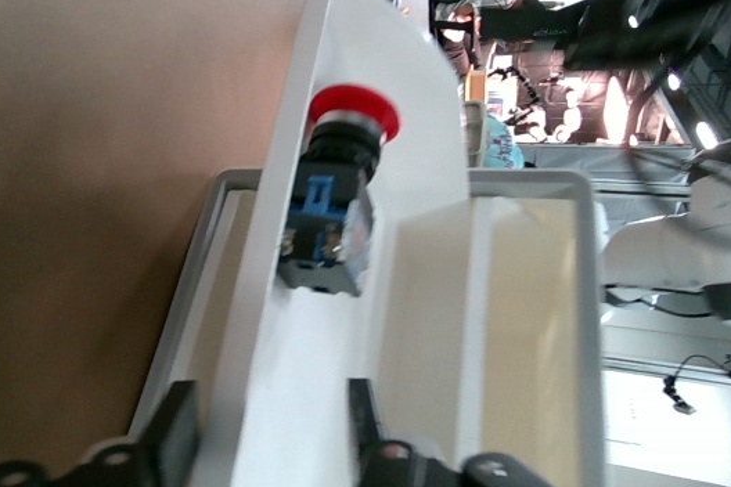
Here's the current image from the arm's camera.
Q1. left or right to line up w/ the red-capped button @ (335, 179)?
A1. Right.

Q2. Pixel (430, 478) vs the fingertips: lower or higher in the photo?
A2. Lower.

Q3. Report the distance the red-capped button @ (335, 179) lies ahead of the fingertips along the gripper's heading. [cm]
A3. 2.8 cm.

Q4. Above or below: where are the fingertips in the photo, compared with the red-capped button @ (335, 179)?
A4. Below.

